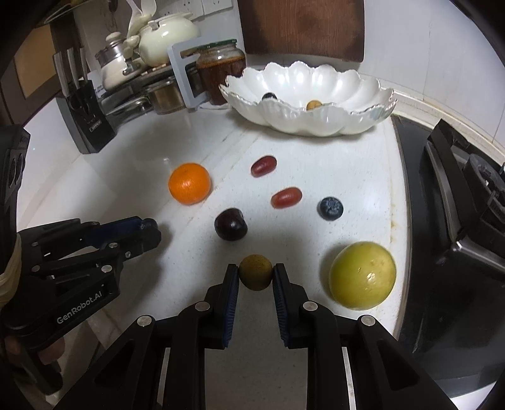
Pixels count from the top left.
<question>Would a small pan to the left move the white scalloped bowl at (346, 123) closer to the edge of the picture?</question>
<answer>yes</answer>
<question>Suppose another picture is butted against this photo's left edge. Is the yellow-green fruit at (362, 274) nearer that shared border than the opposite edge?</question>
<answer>no</answer>
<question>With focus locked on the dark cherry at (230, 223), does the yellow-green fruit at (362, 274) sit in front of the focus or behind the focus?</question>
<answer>in front of the focus</answer>
